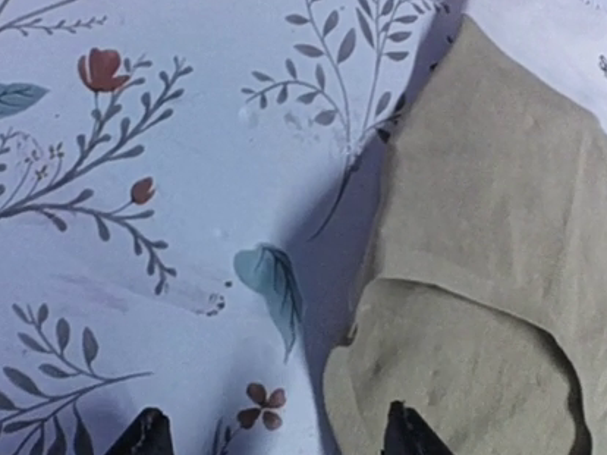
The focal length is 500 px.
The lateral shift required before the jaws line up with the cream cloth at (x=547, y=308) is 9.1 centimetres to the right.
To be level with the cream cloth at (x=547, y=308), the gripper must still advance 5.3 centimetres.
